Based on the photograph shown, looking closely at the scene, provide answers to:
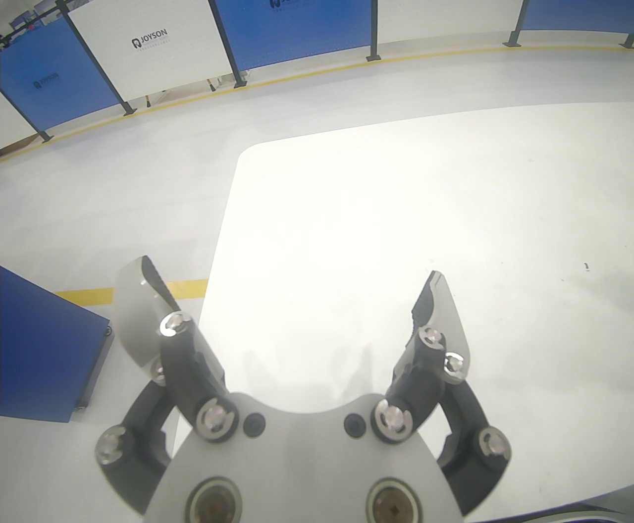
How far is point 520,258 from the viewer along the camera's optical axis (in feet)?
0.921

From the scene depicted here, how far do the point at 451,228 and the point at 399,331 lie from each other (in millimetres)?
170

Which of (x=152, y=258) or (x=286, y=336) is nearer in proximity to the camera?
(x=286, y=336)

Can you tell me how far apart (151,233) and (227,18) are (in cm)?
229.7

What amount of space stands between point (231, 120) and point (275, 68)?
1.161m

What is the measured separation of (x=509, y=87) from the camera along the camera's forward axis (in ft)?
5.773

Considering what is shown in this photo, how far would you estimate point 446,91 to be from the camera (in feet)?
6.150

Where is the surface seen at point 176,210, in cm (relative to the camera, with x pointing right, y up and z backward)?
(-86.5, 33.0, -153.3)

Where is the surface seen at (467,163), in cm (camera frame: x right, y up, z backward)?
(26.8, 16.5, -38.8)

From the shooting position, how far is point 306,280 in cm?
31.3

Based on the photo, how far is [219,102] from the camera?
252.1cm

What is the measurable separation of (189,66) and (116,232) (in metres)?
2.315

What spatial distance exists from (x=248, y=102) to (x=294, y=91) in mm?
484

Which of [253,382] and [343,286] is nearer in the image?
[253,382]

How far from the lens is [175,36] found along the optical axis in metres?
2.273

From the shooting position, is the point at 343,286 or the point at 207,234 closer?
the point at 343,286

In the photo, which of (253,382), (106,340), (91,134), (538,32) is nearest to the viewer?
(253,382)

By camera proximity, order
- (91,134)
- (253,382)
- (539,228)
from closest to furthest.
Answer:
1. (253,382)
2. (539,228)
3. (91,134)

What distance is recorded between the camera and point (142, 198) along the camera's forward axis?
5.544ft

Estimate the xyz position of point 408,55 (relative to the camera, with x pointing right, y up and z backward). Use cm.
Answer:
(107.3, 218.6, -239.5)

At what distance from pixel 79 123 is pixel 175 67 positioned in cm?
175.8

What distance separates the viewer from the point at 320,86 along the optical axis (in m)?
2.301

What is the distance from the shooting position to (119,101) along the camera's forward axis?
9.476ft
